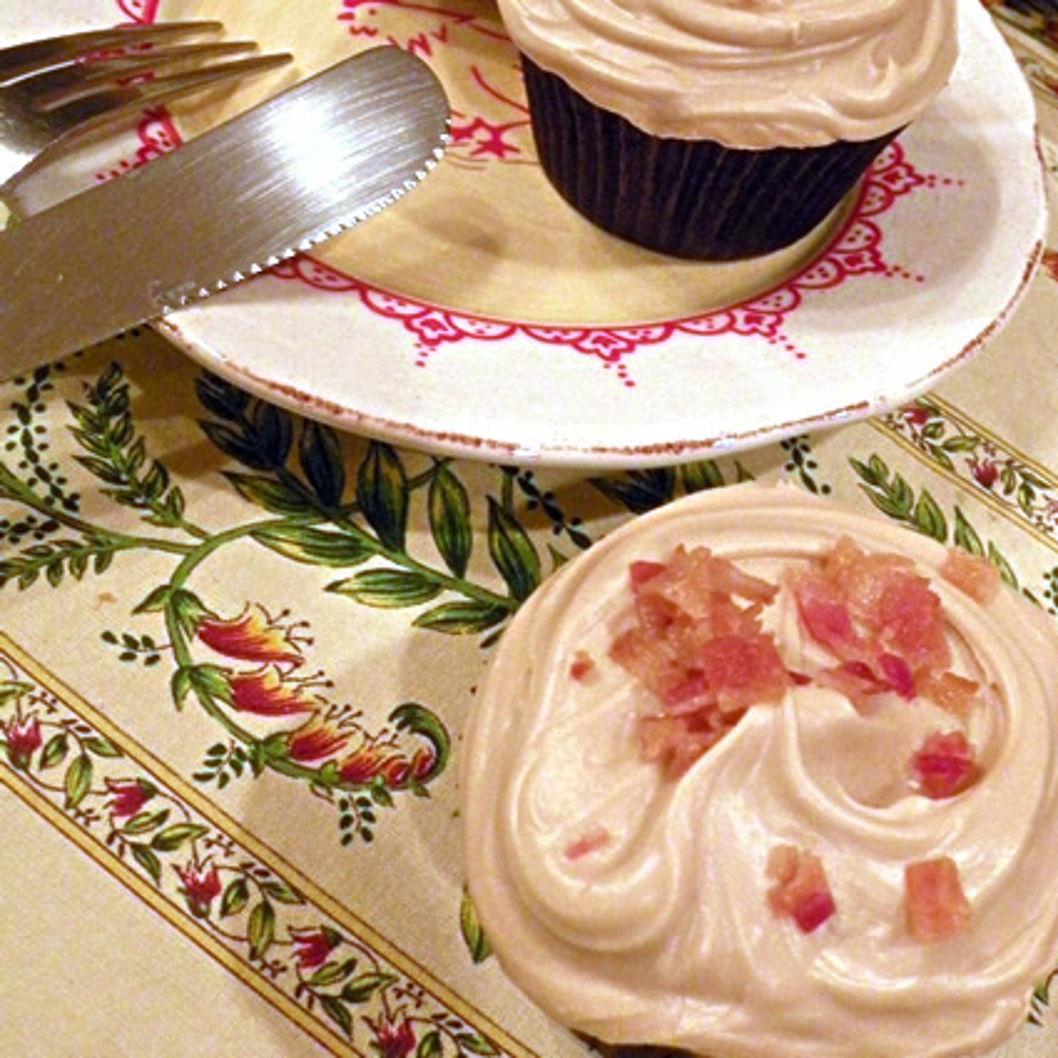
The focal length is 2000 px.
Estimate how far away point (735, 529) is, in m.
0.27
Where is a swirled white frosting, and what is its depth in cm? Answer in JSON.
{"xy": [758, 795], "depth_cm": 24.9}
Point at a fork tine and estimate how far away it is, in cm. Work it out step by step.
Pixel: (158, 93)
Opposite edges: (53, 145), (290, 53)
Span in pixels = sqrt((290 - 53)^2 + (145 - 53)^2) = 254 px
Actual span: about 4.1 cm
Depth = focal length * actual span / span in pixels = 2000 * 4.1 / 254 = 32.3 cm
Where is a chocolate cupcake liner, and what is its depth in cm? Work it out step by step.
Pixel: (683, 177)
Opposite edges: (538, 148), (832, 207)
Span in pixels = sqrt((832 - 538)^2 + (207 - 148)^2) = 300 px
Actual span: about 4.9 cm
Depth = focal length * actual span / span in pixels = 2000 * 4.9 / 300 = 32.7 cm
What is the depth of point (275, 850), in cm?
27.4
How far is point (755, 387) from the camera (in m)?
0.31
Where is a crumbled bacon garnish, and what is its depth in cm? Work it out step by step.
Pixel: (698, 653)
Opposite edges: (680, 772), (703, 548)
Span in pixels = sqrt((703 - 680)^2 + (772 - 548)^2) = 225 px
Actual span: about 2.9 cm
Depth = focal length * actual span / span in pixels = 2000 * 2.9 / 225 = 25.8 cm
